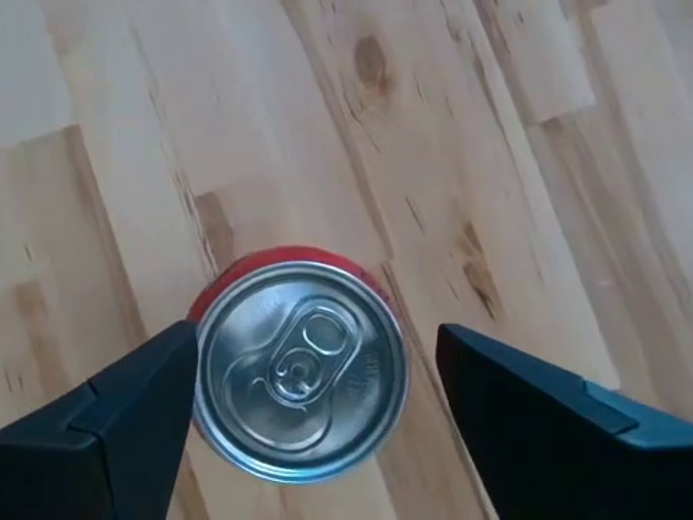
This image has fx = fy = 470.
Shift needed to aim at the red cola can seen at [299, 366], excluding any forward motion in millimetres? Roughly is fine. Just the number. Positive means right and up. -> -7, -9
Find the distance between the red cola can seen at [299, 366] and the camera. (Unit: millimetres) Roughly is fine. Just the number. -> 116
